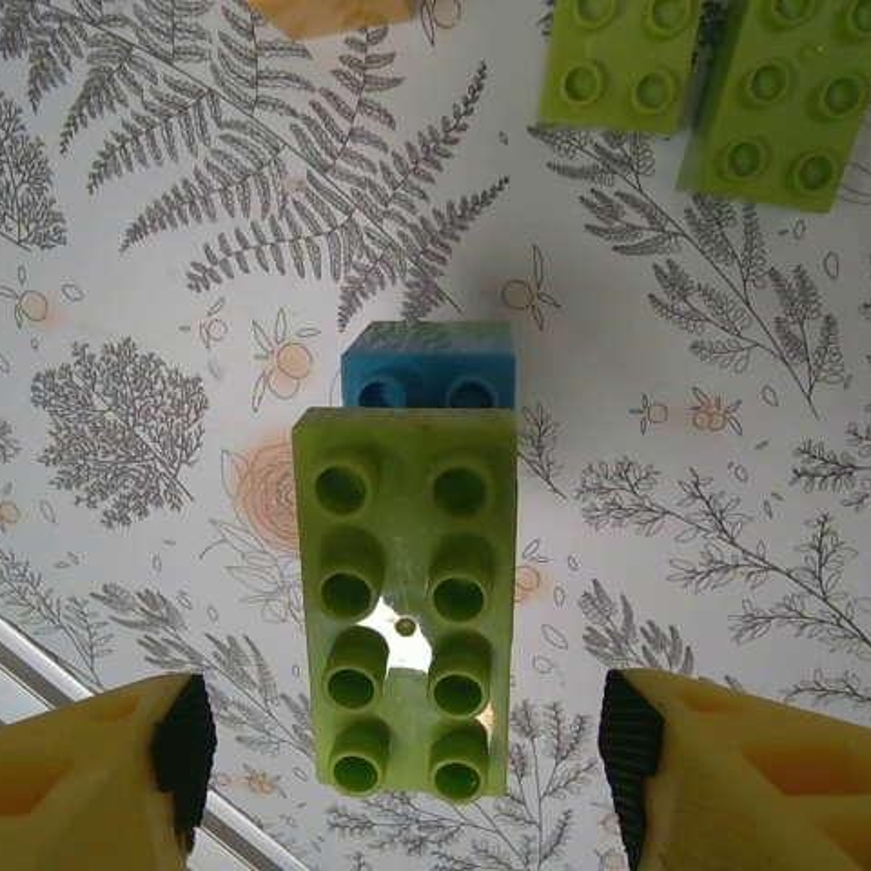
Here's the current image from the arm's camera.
- The lime-green top brick at (621,53) lands on which side, left or right, if the image is flipped side-to-side?
= left
- To place a cup beside the blue brick at (403,363) on the side away from the lime-green top brick at (621,53), should it go left or right of the blue brick at (403,363) in the image?
= left
- Turn the image a quarter turn anticlockwise: which of the blue brick at (403,363) or the lime-green top brick at (621,53) is then nearer the right-hand edge?
= the blue brick
